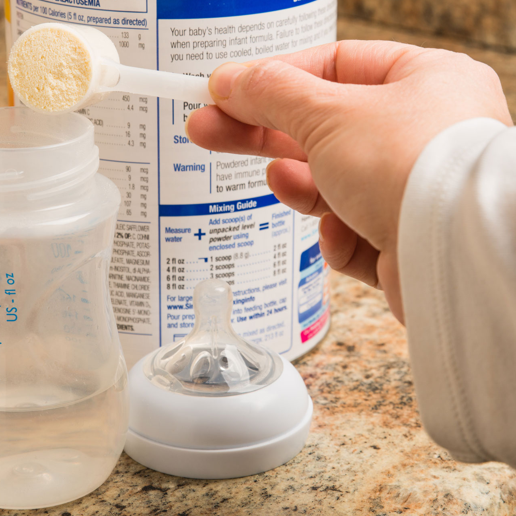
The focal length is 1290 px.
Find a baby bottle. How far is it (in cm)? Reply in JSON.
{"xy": [23, 310], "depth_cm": 43.9}
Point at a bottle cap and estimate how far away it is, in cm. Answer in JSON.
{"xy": [215, 400], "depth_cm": 45.3}
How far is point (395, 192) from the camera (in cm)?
39.1
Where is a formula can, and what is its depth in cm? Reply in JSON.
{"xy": [145, 138], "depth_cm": 47.1}
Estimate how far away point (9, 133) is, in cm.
45.8
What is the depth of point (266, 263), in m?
0.50
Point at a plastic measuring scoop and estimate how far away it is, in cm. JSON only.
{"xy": [85, 71], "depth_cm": 44.3}
